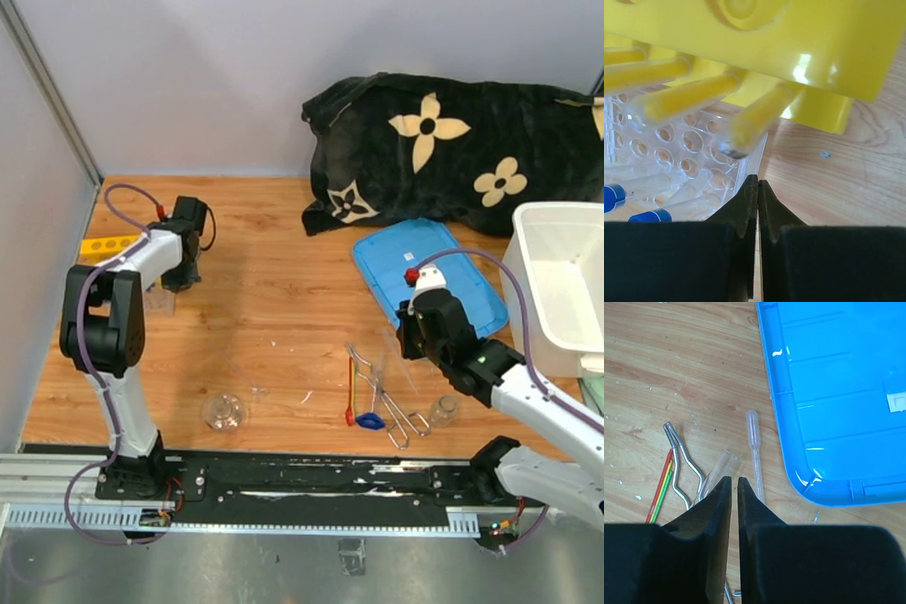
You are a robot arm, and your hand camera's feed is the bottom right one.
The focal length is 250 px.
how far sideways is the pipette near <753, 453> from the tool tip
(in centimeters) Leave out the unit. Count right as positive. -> 1.5
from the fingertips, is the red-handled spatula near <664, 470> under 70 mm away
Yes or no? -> no
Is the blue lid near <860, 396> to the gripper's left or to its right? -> right
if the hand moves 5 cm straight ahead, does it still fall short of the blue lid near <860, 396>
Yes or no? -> yes
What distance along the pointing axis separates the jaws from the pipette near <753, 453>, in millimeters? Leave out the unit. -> 83
